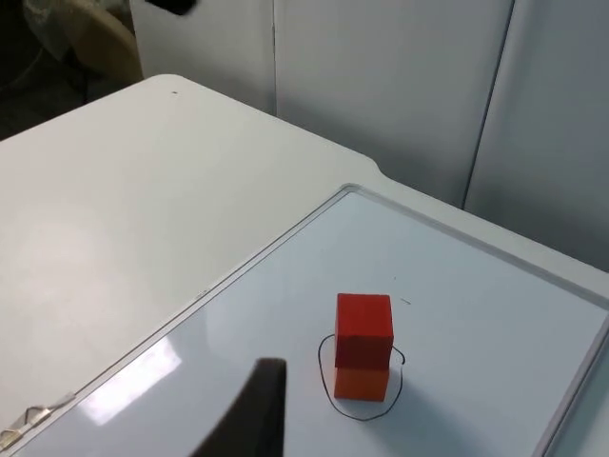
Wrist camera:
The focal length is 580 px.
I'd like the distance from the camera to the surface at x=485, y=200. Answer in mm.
854mm
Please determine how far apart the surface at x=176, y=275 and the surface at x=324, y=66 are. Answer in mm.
441mm
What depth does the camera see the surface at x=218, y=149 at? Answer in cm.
92.0cm
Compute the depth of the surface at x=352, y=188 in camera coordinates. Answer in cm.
83.7cm
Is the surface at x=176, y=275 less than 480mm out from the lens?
no
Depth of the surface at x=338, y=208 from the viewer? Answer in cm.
80.1cm
